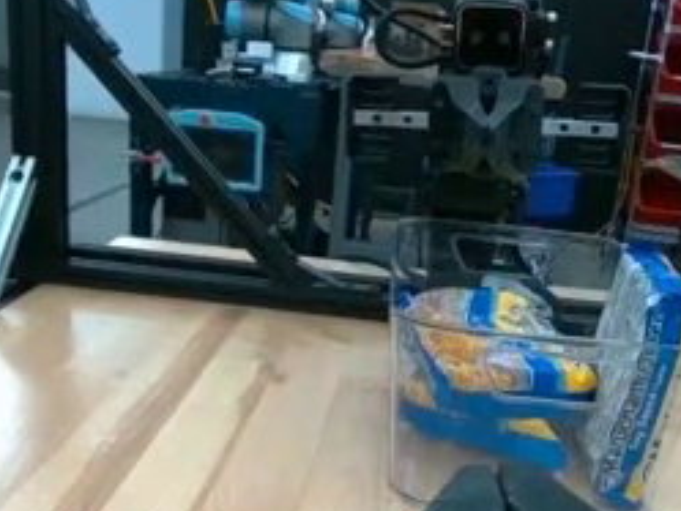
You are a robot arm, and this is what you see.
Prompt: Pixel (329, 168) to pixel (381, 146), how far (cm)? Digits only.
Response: 256.3

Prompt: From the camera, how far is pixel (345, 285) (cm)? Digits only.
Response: 76.8

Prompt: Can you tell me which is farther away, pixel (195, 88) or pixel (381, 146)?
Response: pixel (195, 88)

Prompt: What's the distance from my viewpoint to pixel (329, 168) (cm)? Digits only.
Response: 315.0

